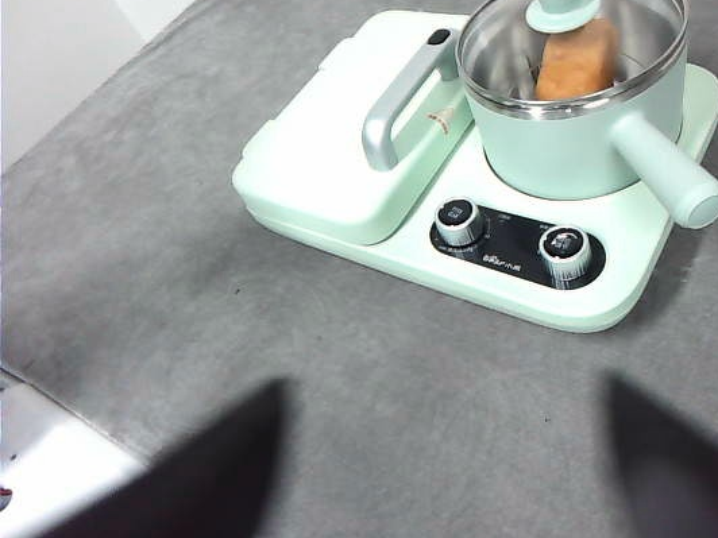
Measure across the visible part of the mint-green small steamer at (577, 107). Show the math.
Actual size: about 14.0 cm
Opposite edges: (478, 127), (683, 86)
Size in the image = sqrt((683 - 478)^2 + (127 - 86)^2) = 209 px
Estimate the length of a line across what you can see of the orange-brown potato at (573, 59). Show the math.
Actual size: about 5.1 cm
Opposite edges: (543, 59), (616, 59)
Size in the image = 616 - 543 = 73 px
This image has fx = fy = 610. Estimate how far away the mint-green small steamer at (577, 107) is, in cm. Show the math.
Depth = focal length * actual size / size in the image = 610 * 14.0 / 209 = 40.9 cm
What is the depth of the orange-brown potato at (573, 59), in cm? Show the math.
Depth = focal length * actual size / size in the image = 610 * 5.1 / 73 = 42.6 cm
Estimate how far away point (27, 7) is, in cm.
132.3
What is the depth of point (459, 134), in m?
0.51
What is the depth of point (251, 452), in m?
0.10
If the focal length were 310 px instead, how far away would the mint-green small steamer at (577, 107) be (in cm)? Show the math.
Depth = focal length * actual size / size in the image = 310 * 14.0 / 209 = 20.8 cm
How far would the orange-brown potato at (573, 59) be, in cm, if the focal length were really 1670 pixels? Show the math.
Depth = focal length * actual size / size in the image = 1670 * 5.1 / 73 = 116.7 cm
